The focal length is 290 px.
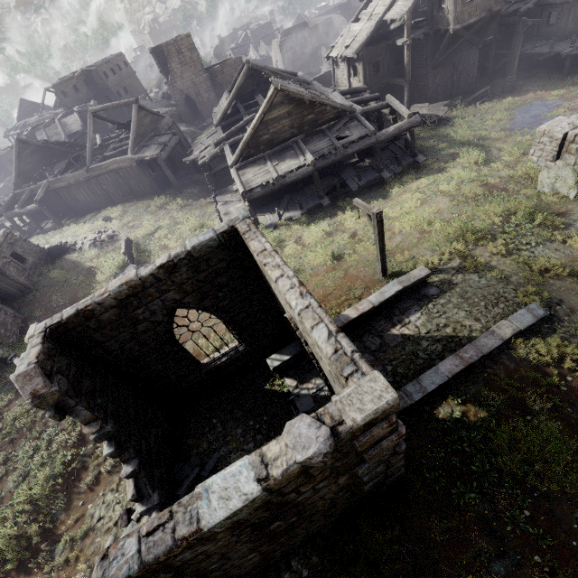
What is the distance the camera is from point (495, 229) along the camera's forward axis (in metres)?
11.9

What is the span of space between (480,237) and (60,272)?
908 inches

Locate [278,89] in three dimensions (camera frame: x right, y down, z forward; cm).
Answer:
(-59, -1123, 1630)

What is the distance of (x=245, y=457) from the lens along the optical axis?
11.9ft

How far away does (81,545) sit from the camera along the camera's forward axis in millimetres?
8102

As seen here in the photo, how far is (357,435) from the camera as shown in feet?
12.1

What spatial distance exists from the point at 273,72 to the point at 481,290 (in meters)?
23.5

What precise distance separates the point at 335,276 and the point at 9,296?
1851cm

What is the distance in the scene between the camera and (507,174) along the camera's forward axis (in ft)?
50.5

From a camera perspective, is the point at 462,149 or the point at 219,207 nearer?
the point at 462,149

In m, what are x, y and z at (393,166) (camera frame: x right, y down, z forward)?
(6.90, -8.10, 19.12)

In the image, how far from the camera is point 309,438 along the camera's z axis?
3461mm

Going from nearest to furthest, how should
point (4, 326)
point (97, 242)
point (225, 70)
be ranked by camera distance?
point (4, 326), point (97, 242), point (225, 70)

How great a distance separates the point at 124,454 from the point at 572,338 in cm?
1230

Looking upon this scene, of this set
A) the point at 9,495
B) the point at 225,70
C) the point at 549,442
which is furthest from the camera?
the point at 225,70

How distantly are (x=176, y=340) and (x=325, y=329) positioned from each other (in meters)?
6.14

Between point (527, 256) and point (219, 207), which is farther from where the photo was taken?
point (219, 207)

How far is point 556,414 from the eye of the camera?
255 inches

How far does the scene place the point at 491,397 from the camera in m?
7.19

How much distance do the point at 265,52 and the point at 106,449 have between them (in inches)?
3174

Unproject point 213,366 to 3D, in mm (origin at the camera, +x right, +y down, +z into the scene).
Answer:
(-2654, 2718, 10172)

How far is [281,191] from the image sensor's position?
20.1 meters

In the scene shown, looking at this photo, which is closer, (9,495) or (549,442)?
(549,442)
